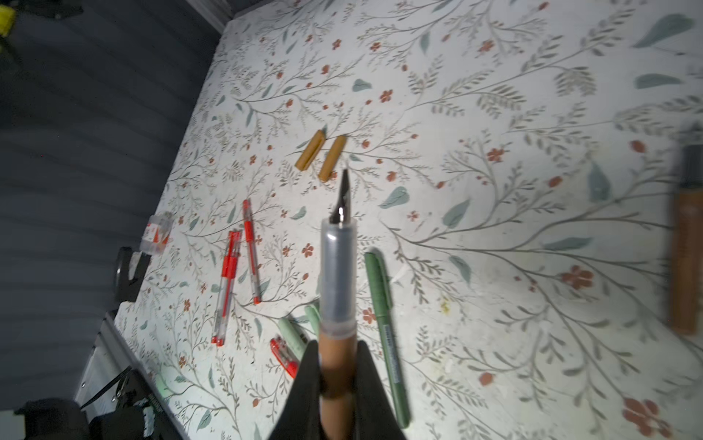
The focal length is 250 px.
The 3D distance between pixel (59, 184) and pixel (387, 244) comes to 60.7 centimeters.
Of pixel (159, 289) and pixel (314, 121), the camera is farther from pixel (159, 289).
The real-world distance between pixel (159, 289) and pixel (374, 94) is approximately 49.5 centimeters.
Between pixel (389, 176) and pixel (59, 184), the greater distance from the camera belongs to pixel (59, 184).
